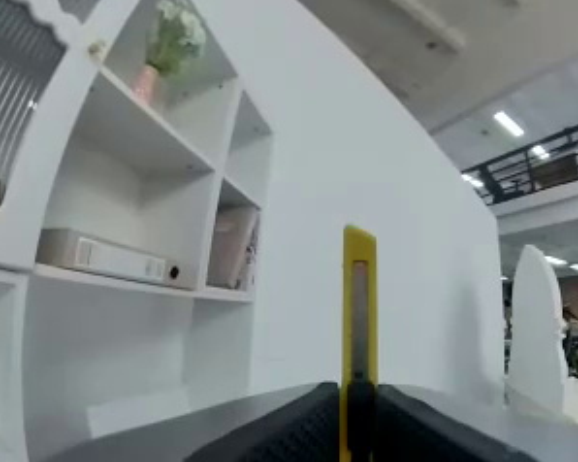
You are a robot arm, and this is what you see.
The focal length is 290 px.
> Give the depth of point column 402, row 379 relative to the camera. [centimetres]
128.7 cm
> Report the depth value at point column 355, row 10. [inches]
154.4 in
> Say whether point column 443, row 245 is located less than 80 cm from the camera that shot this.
no
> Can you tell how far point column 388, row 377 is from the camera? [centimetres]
125.1 cm
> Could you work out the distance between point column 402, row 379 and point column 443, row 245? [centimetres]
87.7 cm
